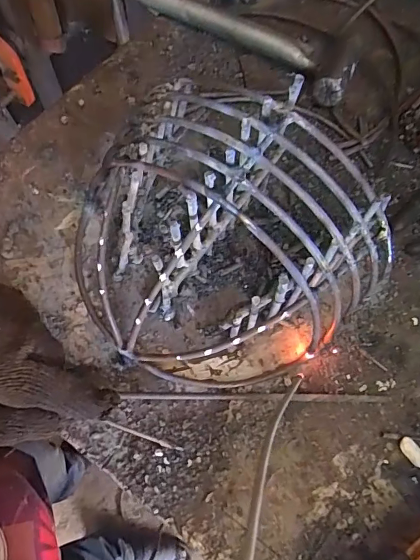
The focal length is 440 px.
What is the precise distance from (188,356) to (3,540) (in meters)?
0.15

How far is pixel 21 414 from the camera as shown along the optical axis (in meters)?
0.28

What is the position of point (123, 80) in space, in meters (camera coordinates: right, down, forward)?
(-0.084, -0.191, 0.420)

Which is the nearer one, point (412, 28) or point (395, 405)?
point (395, 405)

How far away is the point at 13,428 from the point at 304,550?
21.4 cm

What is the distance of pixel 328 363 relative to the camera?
1.148 ft

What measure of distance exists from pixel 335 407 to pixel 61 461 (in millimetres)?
489

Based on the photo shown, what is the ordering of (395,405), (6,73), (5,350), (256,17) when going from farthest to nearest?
(6,73) > (256,17) > (395,405) > (5,350)

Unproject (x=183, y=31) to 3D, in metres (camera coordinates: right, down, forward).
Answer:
(-0.027, -0.249, 0.438)

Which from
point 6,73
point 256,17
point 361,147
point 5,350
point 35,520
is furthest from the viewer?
point 6,73

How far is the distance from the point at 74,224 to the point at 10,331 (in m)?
0.12

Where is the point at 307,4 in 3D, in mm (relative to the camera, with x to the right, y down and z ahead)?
(104, -295, 468)

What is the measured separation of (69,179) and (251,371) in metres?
0.23

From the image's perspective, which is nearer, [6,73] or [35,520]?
[35,520]

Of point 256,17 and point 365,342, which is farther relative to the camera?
point 256,17

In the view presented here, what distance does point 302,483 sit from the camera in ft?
1.05

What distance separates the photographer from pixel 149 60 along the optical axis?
0.44 m

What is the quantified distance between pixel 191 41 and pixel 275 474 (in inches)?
15.97

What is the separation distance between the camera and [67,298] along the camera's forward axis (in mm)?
345

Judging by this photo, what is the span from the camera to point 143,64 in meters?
0.43

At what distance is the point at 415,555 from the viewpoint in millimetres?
262

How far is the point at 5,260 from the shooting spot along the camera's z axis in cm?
35.0

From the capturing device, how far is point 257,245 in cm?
37.6
